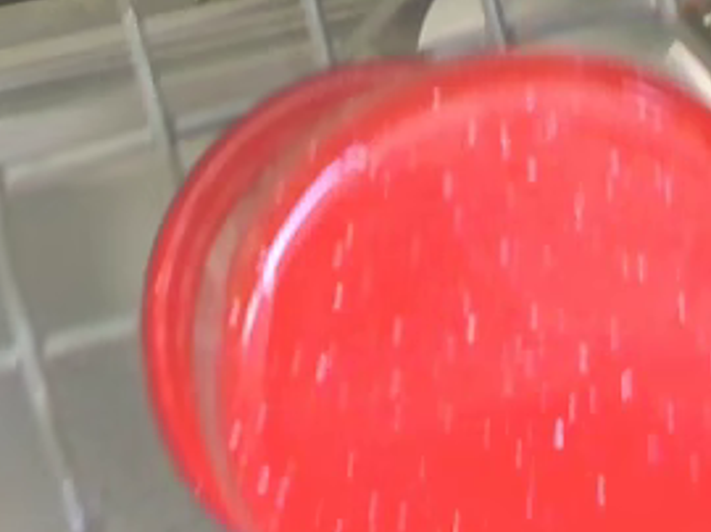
Is the red mug near <527, 385> further away from the camera than the spot at pixel <25, 219>?

No

Let me know the depth of the spot at pixel <446, 104>. Roughly is fine. Don't use digits.

Nineteen centimetres

What's the camera depth reading for the spot at pixel <325, 325>? Roughly is fine. Don't use digits.

Nineteen centimetres

